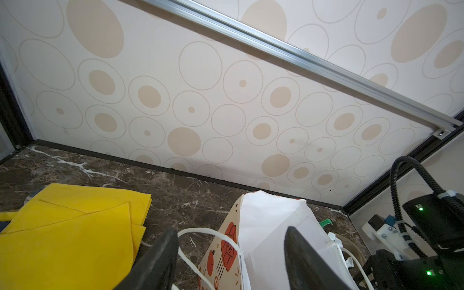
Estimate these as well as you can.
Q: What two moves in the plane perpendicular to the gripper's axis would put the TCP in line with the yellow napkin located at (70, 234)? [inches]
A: Aligning the claw with the yellow napkin located at (70, 234) in the gripper's own frame takes 11.2 inches to the left and 6.9 inches down.
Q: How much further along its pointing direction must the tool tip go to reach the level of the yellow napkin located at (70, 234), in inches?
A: 5.1 inches more.
